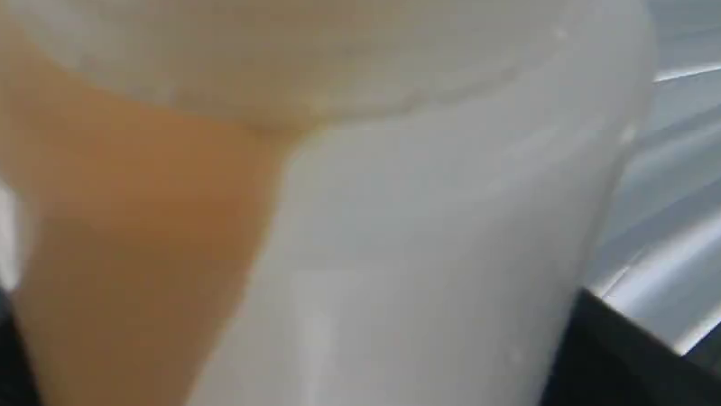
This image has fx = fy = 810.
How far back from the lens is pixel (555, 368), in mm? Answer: 104 millimeters
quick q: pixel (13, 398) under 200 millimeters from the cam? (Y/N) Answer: Y
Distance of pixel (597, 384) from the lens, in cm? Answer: 9.3 centimeters
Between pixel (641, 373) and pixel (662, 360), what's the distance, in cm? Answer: 0.6 centimeters
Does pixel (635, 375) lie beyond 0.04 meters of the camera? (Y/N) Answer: Y
